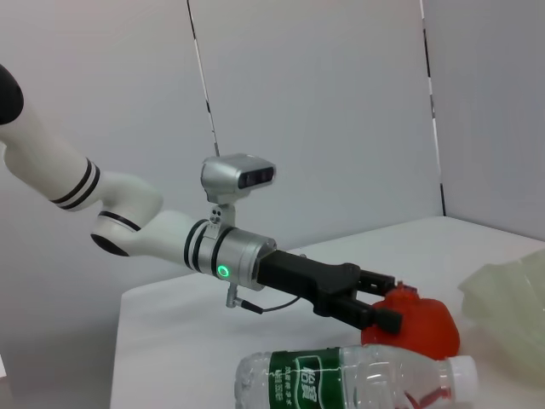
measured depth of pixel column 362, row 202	92.6 centimeters
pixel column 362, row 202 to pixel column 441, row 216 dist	16.0 centimeters
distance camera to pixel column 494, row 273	50.6 centimeters
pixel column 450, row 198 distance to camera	93.5 centimeters
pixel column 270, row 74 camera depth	84.0 centimeters
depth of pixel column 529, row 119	70.1 centimeters
